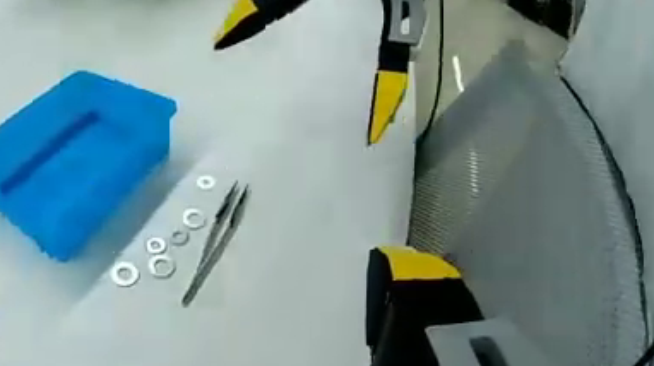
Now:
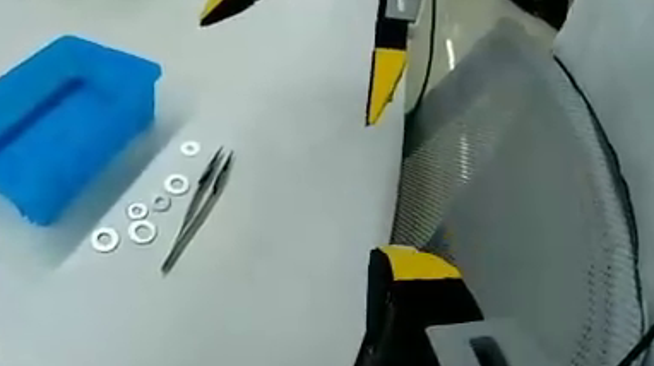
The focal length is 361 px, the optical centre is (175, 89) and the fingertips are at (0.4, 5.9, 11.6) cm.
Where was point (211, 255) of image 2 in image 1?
[229, 288]
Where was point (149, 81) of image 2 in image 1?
[165, 117]
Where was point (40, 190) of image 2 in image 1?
[59, 226]
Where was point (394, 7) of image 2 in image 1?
[398, 30]
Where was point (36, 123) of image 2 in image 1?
[52, 159]
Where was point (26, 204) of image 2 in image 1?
[45, 240]
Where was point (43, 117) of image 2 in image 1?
[59, 152]
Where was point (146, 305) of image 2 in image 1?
[166, 336]
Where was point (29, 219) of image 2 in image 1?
[49, 255]
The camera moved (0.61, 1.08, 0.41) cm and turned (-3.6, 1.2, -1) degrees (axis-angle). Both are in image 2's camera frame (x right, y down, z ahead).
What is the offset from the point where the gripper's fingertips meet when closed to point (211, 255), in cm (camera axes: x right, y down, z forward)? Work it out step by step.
In image 1: (229, 288)
Lens distortion: too large to triangulate
Depth by eye ≈ 22.8 cm
Right of the camera ≈ 2.5 cm
Down from the camera ≈ 11.4 cm
From the fingertips = (right, down, depth) - fingertips = (2.5, 11.4, 22.8) - (0.4, 5.9, 11.6) = (2.1, 5.5, 11.2) cm
Between the fingers? no
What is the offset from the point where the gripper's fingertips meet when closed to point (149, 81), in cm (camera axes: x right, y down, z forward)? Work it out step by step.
In image 1: (165, 117)
Lens distortion: small
With the camera's turn undone = (165, 117) rotated by (3.6, -1.2, 1) degrees = (157, 94)
Parallax in y = 94 - 81 = 13 px
Pixels from centre = 94 - 89 = 5 px
Depth = (focal length × move down - pixels from centre × move ahead) / parallax = (361 × 1.08 - 5 × 0.41) / 13 = (389.88 - 2.05) / 13 = 387.83 / 13 = 29.8 cm
Right of the camera = (x - centre x) × depth / focal length = (149 - 175) × 29.8 / 361 = -2.1 cm
Down from the camera = (y - centre y) × depth / focal length = (81 - 89) × 29.8 / 361 = -0.7 cm
From the fingertips = (right, down, depth) - fingertips = (-2.1, -0.7, 29.8) - (0.4, 5.9, 11.6) = (-2.5, -6.6, 18.2) cm
Between the fingers? no
